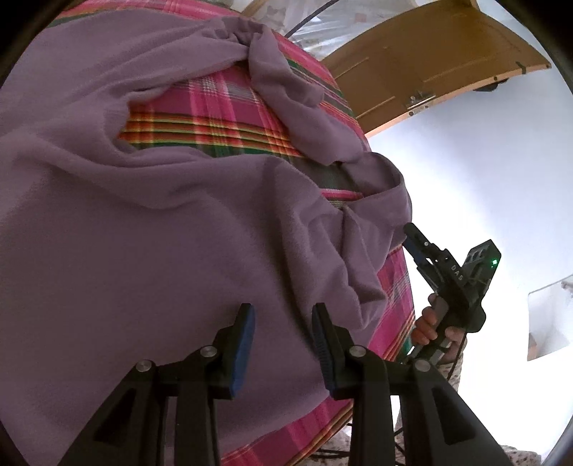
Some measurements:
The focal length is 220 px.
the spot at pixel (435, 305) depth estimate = 227mm
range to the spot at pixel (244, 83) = 187mm
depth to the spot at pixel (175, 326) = 106mm
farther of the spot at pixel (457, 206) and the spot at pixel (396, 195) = the spot at pixel (457, 206)
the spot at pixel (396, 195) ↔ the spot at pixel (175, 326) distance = 254mm
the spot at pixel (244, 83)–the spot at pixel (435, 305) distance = 350mm
